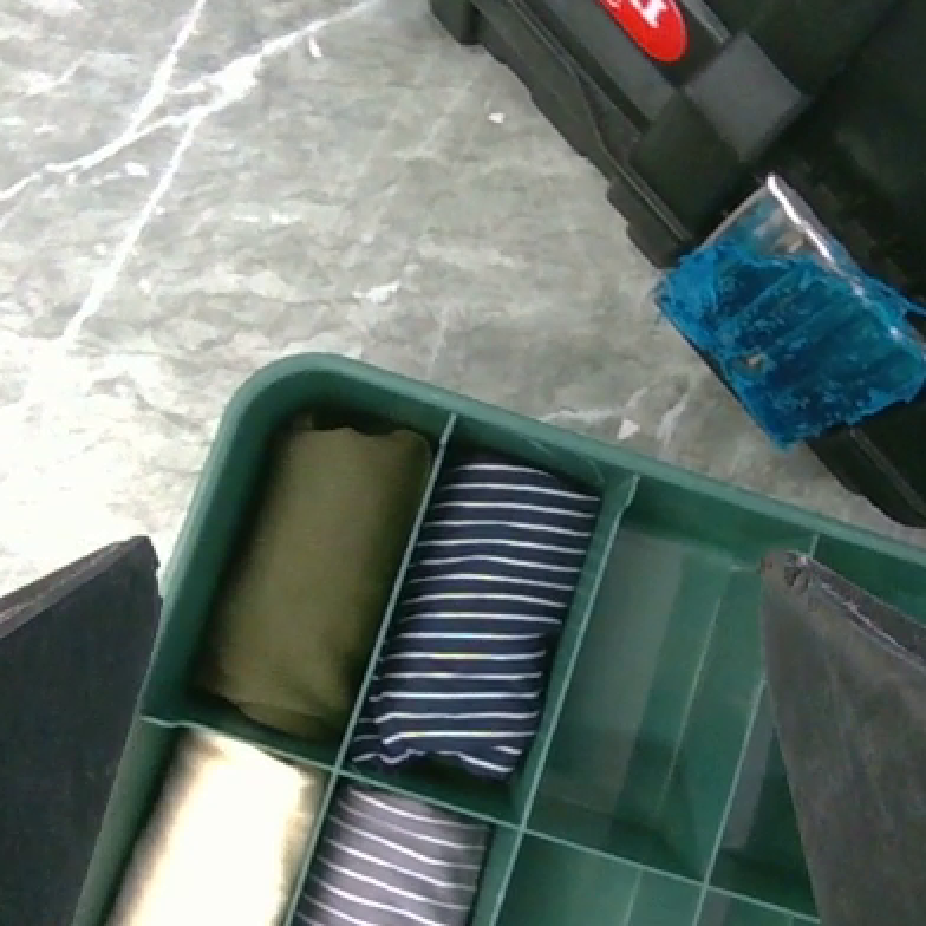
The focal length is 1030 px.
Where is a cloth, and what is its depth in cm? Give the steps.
Pixel: (218, 858)
Edges: (128, 864), (283, 915)
Apparent size = sqrt((283 - 128)^2 + (915 - 864)^2) = 163 px
Real size ≈ 5.0 cm
Depth = focal length * real size / apparent size = 1030 * 5.0 / 163 = 31.6 cm
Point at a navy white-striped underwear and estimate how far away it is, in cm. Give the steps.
Pixel: (504, 537)
Edges: (438, 756), (528, 465)
Apparent size = sqrt((528 - 438)^2 + (756 - 465)^2) = 305 px
Real size ≈ 9.7 cm
Depth = focal length * real size / apparent size = 1030 * 9.7 / 305 = 32.8 cm
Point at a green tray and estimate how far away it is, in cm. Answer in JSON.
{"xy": [643, 915], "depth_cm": 37.1}
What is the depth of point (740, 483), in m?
0.399
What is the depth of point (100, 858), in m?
0.306
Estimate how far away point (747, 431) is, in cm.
40.2
